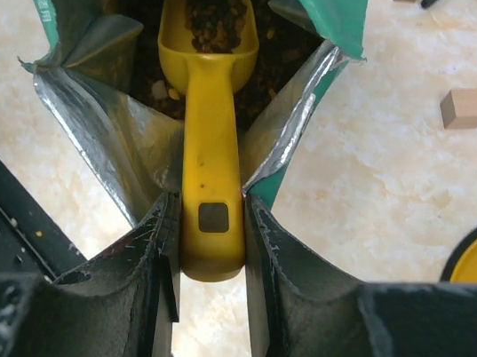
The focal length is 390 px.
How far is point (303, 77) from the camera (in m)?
0.134
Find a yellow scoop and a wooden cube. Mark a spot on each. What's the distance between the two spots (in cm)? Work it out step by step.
Yellow scoop: pixel (206, 76), depth ≈ 16.5 cm
Wooden cube: pixel (463, 105), depth ≈ 36.5 cm
Gap in the image plane ≈ 23.7 cm
Depth gap = 36.5 − 16.5 = 20.0 cm
Total distance = √(gap in the image plane² + depth gap²) = √(23.7² + 20.0²) = 31.0 cm
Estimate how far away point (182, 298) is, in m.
0.371
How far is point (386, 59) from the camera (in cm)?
42.7
